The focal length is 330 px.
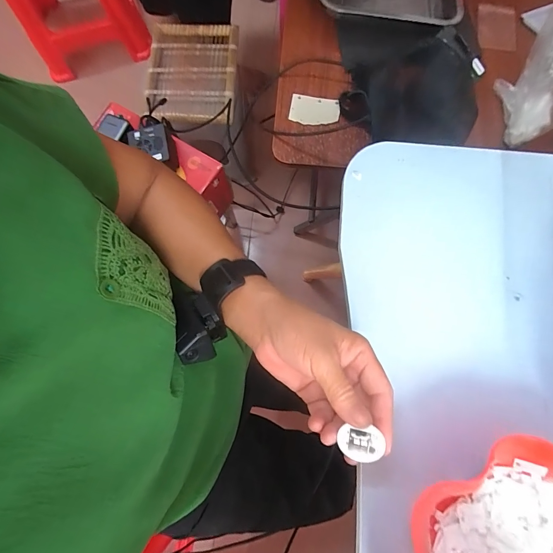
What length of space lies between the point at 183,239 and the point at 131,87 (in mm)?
1249

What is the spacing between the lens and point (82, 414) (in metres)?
0.200

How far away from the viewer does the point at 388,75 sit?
1.787 feet

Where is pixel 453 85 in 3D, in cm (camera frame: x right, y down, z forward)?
(24.4, -26.4, 45.4)

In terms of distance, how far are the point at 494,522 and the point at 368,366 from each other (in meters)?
0.162

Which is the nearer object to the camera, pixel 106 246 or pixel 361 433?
pixel 106 246

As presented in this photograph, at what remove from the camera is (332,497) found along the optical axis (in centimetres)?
52.7

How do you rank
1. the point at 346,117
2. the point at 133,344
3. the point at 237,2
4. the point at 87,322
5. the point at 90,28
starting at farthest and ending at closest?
the point at 237,2
the point at 90,28
the point at 346,117
the point at 133,344
the point at 87,322

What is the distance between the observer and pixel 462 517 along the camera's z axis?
267mm

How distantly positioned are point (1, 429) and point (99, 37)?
143.4cm

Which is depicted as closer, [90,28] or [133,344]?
[133,344]

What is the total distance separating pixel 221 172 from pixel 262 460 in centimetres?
50.4

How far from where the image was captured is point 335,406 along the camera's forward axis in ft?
0.772

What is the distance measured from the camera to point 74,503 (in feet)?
0.637

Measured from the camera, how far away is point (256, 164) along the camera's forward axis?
107.9 centimetres

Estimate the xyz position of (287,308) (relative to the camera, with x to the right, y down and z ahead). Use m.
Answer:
(0.009, 0.025, 0.263)

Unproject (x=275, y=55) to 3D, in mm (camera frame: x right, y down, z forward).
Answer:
(-4, -801, 1191)

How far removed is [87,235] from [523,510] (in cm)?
38.4

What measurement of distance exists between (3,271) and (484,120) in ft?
2.248

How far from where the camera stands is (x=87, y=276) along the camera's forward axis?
0.197 meters

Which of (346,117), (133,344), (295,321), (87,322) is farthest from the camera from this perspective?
(346,117)

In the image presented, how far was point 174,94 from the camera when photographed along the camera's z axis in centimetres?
83.0
